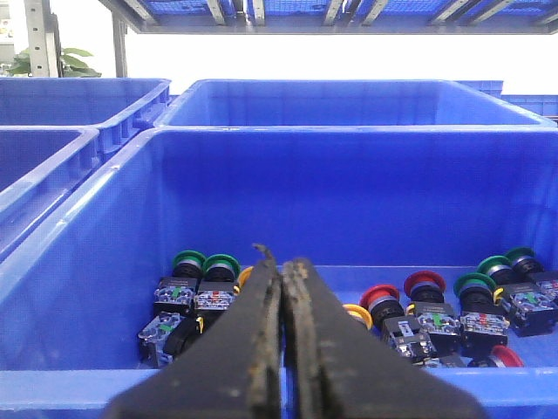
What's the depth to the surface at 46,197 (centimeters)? about 31.7 centimeters
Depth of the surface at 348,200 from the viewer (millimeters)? about 446 millimeters
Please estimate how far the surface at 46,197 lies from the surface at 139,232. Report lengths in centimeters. about 7.6 centimeters
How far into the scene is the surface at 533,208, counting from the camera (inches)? about 17.8 inches
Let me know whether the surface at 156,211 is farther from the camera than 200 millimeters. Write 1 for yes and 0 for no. 1
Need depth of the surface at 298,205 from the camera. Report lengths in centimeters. about 44.8 centimeters
